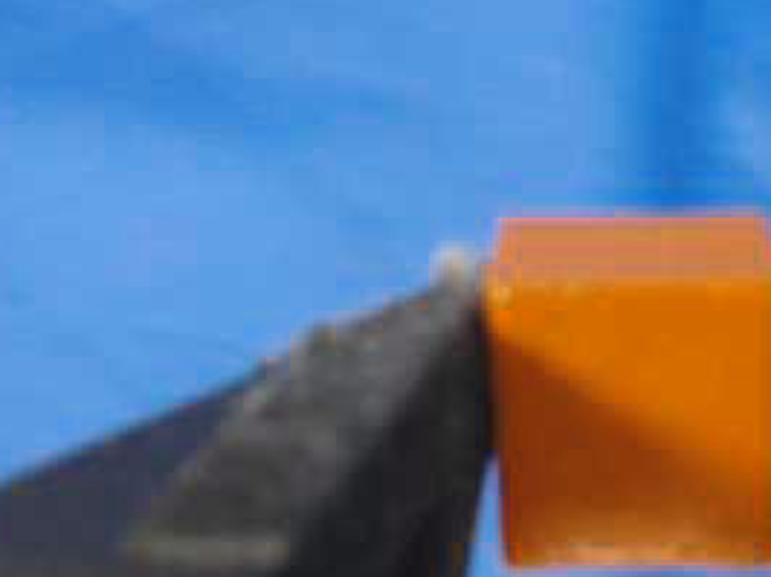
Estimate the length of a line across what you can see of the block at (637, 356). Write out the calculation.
Real span ≈ 2.9 cm
Edges: (636, 218), (640, 566)
Apparent span = sqrt((640 - 636)^2 + (566 - 218)^2) = 348 px
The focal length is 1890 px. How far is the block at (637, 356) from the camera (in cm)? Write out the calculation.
Depth = focal length * real span / apparent span = 1890 * 2.9 / 348 = 15.8 cm
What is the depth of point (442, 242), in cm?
39.0
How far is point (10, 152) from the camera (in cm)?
38.5
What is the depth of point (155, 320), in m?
0.392
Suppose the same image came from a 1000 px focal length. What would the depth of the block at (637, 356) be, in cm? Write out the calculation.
Depth = focal length * real span / apparent span = 1000 * 2.9 / 348 = 8.3 cm
